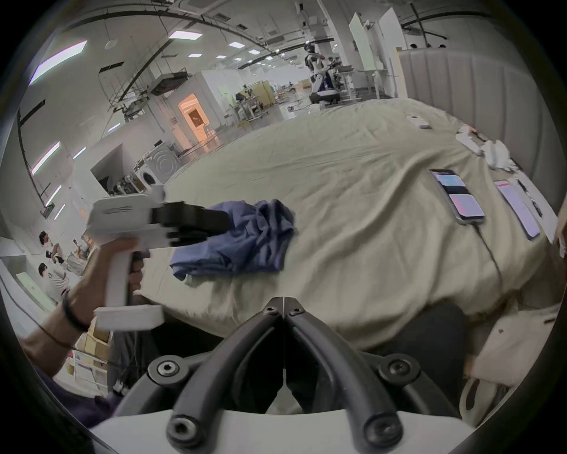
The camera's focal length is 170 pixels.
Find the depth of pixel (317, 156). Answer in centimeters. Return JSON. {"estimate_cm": 43.6}
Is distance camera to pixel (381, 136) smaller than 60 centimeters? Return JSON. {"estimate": true}
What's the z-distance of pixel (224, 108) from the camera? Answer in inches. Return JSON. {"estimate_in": 215.1}
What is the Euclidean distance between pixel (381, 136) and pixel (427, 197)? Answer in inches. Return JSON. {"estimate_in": 11.9}
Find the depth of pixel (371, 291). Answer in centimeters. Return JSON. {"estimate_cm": 17.5}
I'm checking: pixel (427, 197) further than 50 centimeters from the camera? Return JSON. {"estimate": false}
